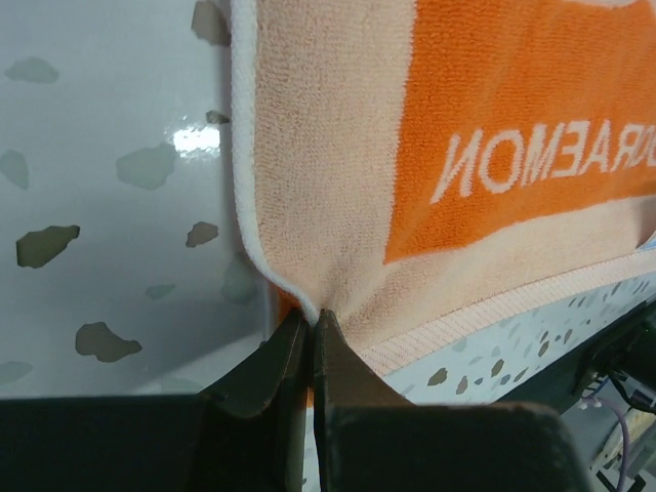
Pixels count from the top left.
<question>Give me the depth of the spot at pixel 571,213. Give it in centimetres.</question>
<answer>22.6 cm</answer>
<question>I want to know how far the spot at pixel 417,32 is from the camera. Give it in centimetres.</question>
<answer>11.9 cm</answer>
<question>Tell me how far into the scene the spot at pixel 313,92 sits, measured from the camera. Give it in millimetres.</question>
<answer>115 mm</answer>
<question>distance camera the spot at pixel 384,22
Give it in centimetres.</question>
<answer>11.3 cm</answer>
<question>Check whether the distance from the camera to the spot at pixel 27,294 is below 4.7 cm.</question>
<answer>no</answer>
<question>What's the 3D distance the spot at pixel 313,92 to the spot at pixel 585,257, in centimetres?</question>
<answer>23.4 cm</answer>
